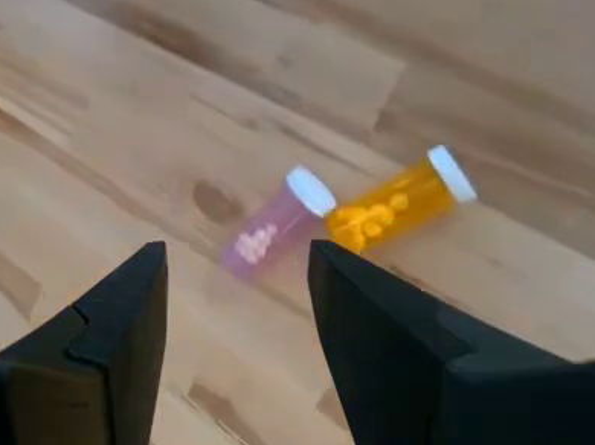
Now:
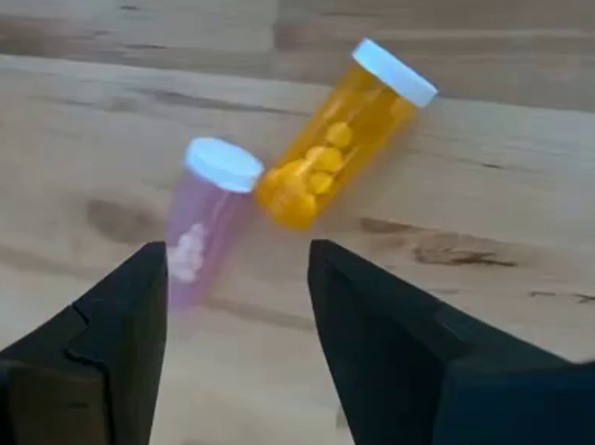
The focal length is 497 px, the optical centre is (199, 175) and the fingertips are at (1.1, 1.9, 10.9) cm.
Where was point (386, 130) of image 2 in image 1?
[432, 211]
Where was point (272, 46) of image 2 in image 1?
[374, 125]
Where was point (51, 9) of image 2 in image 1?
[225, 40]
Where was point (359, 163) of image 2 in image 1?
[404, 226]
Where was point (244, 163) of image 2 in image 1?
[325, 197]
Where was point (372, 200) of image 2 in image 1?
[404, 254]
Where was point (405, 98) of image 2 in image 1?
[451, 193]
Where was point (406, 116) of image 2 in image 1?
[448, 206]
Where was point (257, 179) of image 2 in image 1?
[329, 211]
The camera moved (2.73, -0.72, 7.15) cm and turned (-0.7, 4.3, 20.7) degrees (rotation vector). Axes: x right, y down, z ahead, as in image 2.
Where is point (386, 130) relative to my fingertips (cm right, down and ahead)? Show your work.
Match in image 1: (432, 211)
Lens distortion: small
Corrected for the turn = (432, 211) rotated by (0.7, -4.3, -20.7) degrees = (385, 129)
Shift in x = 385 - 386 = -1 px, too small to triangulate
Depth by eye: about 15.8 cm
Right of the camera = (x - centre x) * depth / focal length = (386 - 199) * 15.8 / 497 = 5.9 cm
Down from the camera = (y - centre y) * depth / focal length = (130 - 175) * 15.8 / 497 = -1.4 cm
From the fingertips = (right, down, depth) - fingertips = (5.9, -1.4, 15.8) - (1.1, 1.9, 10.9) = (4.8, -3.3, 4.9) cm
Between the fingers? no
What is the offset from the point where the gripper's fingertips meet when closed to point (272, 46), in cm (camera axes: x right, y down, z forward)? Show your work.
Match in image 1: (374, 125)
Lens distortion: small
Corrected for the turn = (374, 125) rotated by (0.7, -4.3, -20.7) degrees = (305, 69)
Shift in x = 305 - 272 = 33 px
Pixels from centre = 305 - 199 = 106 px
Depth = (focal length * move right - pixels from centre * move ahead) / shift = (497 * 2.73 - 106 * 7.15) / 33 = (1356.81 - 757.9) / 33 = 598.91 / 33 = 18.1 cm
Right of the camera = (x - centre x) * depth / focal length = (272 - 199) * 18.1 / 497 = 2.7 cm
Down from the camera = (y - centre y) * depth / focal length = (46 - 175) * 18.1 / 497 = -4.7 cm
From the fingertips = (right, down, depth) - fingertips = (2.7, -4.7, 18.1) - (1.1, 1.9, 10.9) = (1.6, -6.6, 7.2) cm
Between the fingers? no
